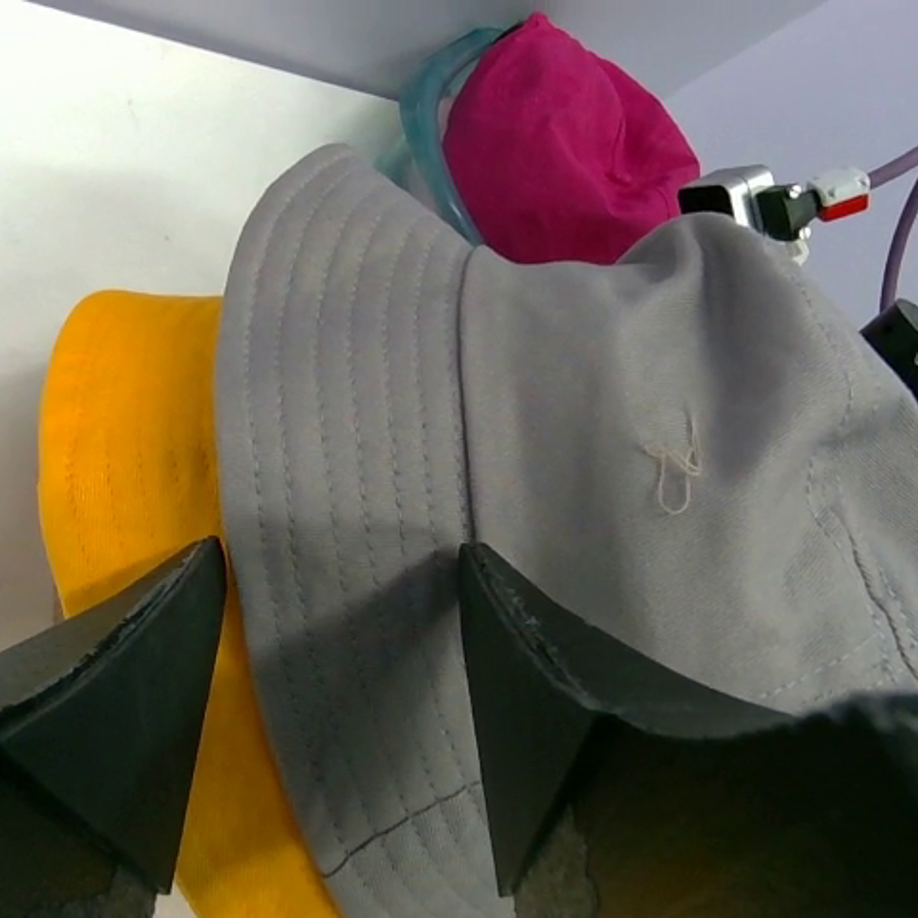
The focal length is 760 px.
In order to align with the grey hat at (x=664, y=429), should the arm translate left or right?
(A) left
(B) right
B
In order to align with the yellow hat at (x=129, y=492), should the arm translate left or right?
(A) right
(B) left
B
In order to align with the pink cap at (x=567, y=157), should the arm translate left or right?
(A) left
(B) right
B
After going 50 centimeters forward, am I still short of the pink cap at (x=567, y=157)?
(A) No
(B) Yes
A
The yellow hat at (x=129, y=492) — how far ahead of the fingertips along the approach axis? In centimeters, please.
0.6 centimeters
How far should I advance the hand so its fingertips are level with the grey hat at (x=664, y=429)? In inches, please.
0.6 inches
